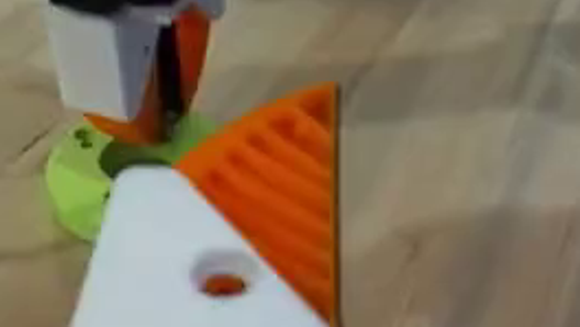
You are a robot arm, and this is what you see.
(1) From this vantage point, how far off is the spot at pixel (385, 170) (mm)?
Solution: 422
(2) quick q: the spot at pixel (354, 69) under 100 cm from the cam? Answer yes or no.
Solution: yes
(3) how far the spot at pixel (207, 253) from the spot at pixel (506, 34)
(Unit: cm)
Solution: 42.2
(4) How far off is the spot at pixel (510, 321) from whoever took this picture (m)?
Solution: 0.351
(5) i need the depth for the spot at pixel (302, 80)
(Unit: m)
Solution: 0.480
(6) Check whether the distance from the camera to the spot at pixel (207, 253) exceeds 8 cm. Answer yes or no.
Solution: yes
